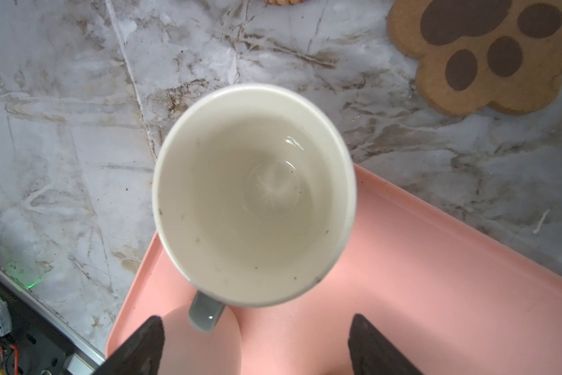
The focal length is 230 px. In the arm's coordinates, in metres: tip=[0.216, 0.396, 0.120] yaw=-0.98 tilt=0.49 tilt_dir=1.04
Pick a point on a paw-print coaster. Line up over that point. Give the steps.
Paw-print coaster: pixel (496, 51)
Spot straight below the gripper: (279, 258)
Offset right in the picture ≈ 0.147 m
Offset up in the picture ≈ 0.141 m
Picture right, in the arm's axes = (cos(yaw), sin(yaw)) = (cos(-0.98), sin(-0.98)) = (0.557, -0.830)
Picture up, in the arm's axes = (-sin(yaw), cos(yaw)) = (0.830, 0.557)
Move = offset right · picture right + offset up · picture up = 0.147 · (0.557, -0.830) + 0.141 · (0.830, 0.557) = (0.199, -0.043) m
Goal = tip + move = (0.216, 0.396) + (0.199, -0.043) = (0.415, 0.353) m
Length of the move = √(0.199² + (-0.043)²) = 0.204 m
Lined up already (within 0.02 m)? 0.204 ≥ 0.02, so no
